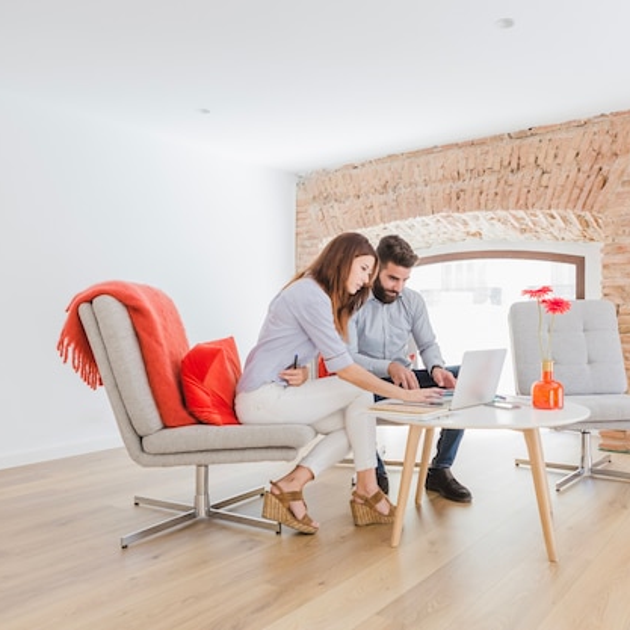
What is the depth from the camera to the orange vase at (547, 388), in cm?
243.4
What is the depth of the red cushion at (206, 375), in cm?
243.2
